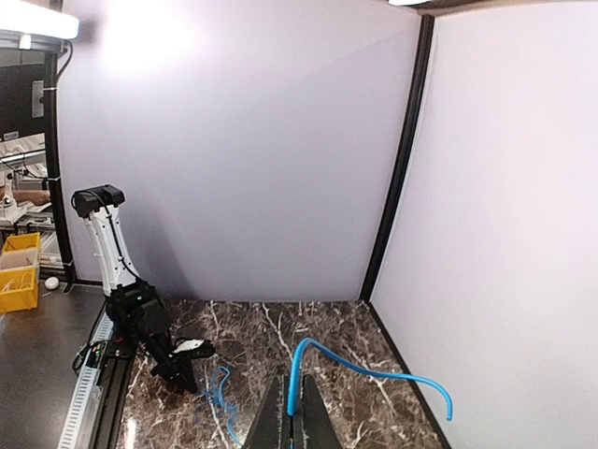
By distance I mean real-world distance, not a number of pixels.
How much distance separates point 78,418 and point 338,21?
1128 mm

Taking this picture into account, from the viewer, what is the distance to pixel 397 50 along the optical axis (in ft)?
2.543

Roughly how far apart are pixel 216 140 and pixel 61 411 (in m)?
0.763

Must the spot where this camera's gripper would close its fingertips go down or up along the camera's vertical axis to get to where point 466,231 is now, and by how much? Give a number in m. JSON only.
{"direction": "up", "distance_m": 0.038}

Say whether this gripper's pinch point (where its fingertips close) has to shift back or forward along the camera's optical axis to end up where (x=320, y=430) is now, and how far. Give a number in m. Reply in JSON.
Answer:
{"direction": "back", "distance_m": 0.031}

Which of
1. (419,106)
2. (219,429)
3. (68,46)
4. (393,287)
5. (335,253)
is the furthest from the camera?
(335,253)

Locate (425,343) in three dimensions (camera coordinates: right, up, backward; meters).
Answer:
(0.353, -0.309, -0.747)

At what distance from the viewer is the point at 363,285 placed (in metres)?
1.110

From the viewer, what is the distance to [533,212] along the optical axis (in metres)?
0.460

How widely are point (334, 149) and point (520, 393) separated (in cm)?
75.1

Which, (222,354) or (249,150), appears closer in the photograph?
(222,354)

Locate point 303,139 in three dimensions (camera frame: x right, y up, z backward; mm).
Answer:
(35, 231, -850)

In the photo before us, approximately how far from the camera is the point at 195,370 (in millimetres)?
699

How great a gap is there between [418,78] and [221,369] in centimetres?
94.1

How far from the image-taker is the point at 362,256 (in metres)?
1.054

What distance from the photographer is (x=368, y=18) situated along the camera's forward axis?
0.724 m

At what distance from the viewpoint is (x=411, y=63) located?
2.611 ft

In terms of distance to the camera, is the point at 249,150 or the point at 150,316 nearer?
the point at 150,316

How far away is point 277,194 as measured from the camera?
905 mm

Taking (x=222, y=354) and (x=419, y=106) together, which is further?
(x=419, y=106)

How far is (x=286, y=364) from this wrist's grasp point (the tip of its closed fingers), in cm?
73.9

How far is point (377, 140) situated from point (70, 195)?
0.916m

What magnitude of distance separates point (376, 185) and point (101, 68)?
0.851m

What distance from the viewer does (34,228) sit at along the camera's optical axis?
1.104 m

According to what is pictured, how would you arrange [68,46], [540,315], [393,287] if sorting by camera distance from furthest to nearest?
[393,287] > [68,46] > [540,315]

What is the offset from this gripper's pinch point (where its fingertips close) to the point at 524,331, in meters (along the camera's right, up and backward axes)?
(0.426, -0.141, -0.359)

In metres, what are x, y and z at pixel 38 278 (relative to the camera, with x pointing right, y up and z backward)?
(-0.841, -0.177, -0.833)
